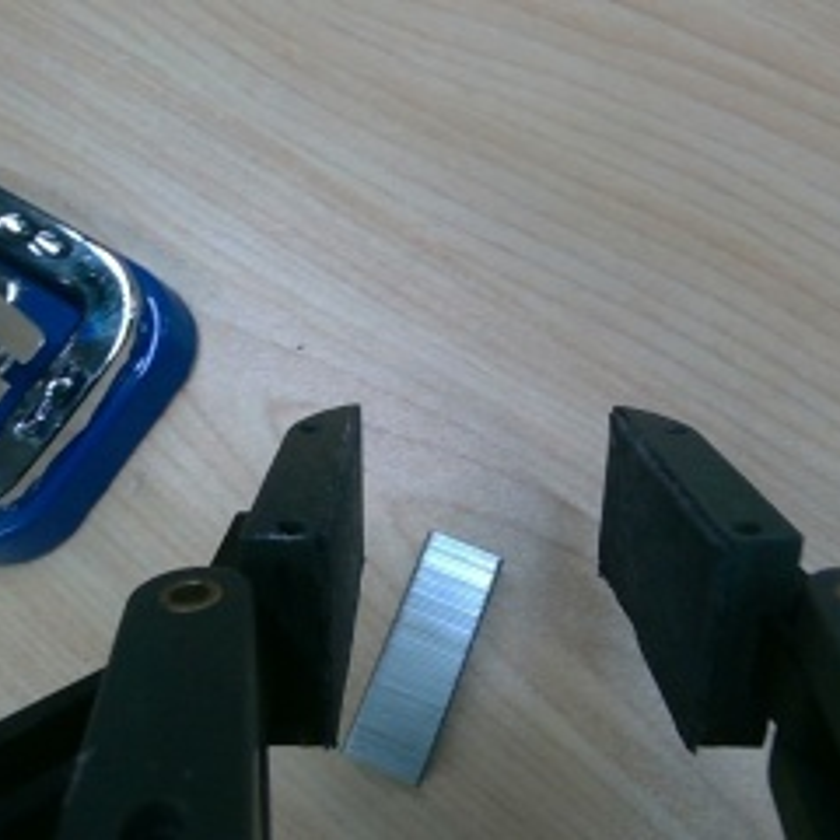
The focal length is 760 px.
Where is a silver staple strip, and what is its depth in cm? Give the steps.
Location: (432, 638)
Opposite edges: (380, 768), (469, 547)
Apparent size = √((469 - 380)² + (768 - 547)²) = 238 px
True size ≈ 3.4 cm
Depth = focal length · true size / apparent size = 760 · 3.4 / 238 = 10.9 cm
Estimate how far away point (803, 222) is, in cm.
14.5
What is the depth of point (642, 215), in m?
0.146
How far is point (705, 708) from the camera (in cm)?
7.1
